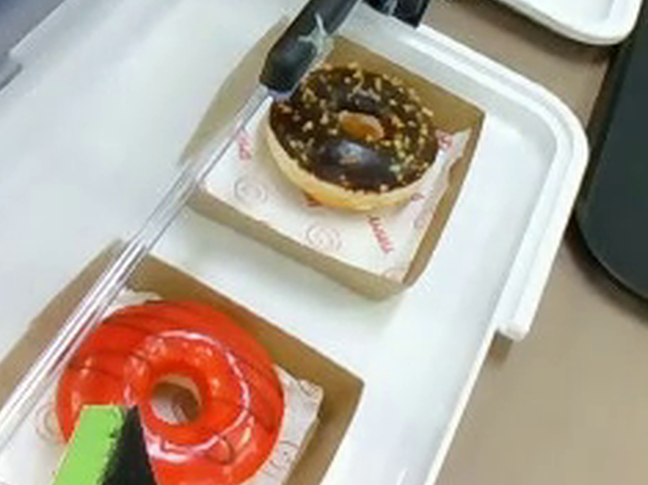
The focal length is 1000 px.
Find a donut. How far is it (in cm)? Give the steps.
Position in the image: (153, 345)
Opposite edges: (85, 339), (269, 457)
Size in the image = √((269 - 85)² + (457 - 339)²) = 219 px
Actual size ≈ 9.0 cm
Depth = focal length × actual size / size in the image = 1000 × 9.0 / 219 = 41.1 cm
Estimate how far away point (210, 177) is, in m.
0.512
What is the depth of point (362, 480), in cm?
42.1
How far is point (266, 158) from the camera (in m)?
0.528
